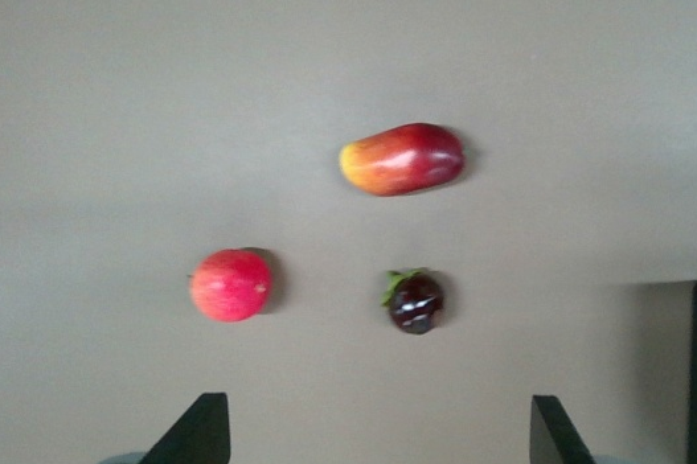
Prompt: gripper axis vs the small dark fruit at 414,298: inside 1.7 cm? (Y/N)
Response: N

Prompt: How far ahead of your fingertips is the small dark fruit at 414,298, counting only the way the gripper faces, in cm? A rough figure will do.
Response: 33 cm

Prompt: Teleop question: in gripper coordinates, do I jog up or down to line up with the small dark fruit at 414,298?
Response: down

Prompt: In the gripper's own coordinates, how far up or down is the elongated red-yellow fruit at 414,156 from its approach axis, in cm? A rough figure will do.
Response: 10 cm up

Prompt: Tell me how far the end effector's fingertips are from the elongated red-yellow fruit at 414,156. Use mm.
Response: 333 mm

